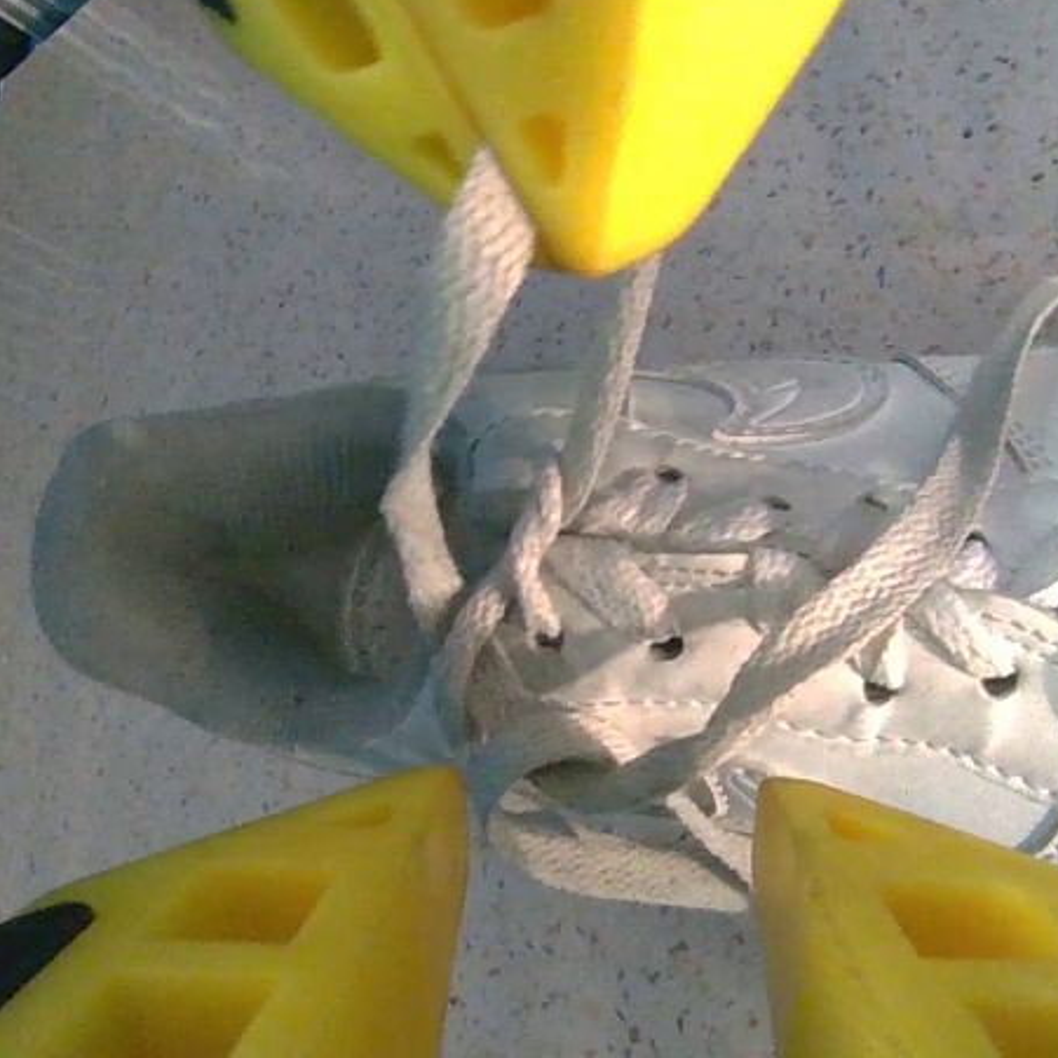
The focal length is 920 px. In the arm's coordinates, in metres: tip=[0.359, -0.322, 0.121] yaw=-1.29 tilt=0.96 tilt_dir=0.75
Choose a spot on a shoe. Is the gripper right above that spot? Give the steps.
Shoe: pixel (1033, 618)
Spot straight below the gripper: (672, 829)
Gap right in the image ≈ 0.040 m
Gap up in the image ≈ 0.022 m
Image right, in the arm's axes = (cos(yaw), sin(yaw)) = (cos(-1.29), sin(-1.29)) = (0.277, -0.961)
Image up, in the arm's axes = (-sin(yaw), cos(yaw)) = (0.961, 0.277)
Move = gap right · image right + gap up · image up = 0.040 · (0.277, -0.961) + 0.022 · (0.961, 0.277) = (0.032, -0.032) m
Goal = tip + move = (0.359, -0.322) + (0.032, -0.032) = (0.391, -0.354) m
Distance to move = √(0.032² + (-0.032)²) = 0.045 m
Lined up (within 0.02 m)? 0.045 ≥ 0.02, so no
